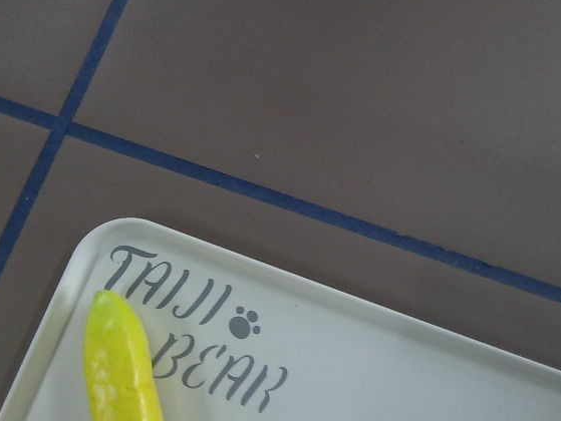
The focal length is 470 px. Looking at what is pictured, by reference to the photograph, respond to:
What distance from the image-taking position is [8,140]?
0.993 feet

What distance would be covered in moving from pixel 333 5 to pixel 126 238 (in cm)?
22.1

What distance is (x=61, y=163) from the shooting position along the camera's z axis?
303mm

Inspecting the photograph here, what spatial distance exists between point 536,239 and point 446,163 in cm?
8.0

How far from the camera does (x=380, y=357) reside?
29.3 cm

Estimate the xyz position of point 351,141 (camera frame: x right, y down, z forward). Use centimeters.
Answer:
(4.9, -4.7, 32.3)

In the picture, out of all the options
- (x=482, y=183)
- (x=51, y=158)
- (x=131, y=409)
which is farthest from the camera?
(x=482, y=183)

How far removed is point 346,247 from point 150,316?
0.434 ft

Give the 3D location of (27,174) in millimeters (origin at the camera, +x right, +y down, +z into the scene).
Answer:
(-162, -23, 299)

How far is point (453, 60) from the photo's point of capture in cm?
34.2

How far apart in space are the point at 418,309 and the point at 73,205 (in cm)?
23.2

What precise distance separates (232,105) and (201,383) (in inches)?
7.15

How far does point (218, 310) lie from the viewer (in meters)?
0.291

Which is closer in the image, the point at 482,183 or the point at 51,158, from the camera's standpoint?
the point at 51,158

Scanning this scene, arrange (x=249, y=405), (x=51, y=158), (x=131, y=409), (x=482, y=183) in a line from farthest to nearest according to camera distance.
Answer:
(x=482, y=183)
(x=51, y=158)
(x=249, y=405)
(x=131, y=409)

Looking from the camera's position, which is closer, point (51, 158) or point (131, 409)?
point (131, 409)

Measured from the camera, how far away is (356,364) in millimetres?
291

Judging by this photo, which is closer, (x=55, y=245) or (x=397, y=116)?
(x=55, y=245)

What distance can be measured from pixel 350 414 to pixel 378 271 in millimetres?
91

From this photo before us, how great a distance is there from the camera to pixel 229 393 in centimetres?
28.2

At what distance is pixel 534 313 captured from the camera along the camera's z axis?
309mm

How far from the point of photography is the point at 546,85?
0.344m

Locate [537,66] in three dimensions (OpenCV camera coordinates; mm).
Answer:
(190, -107, 347)
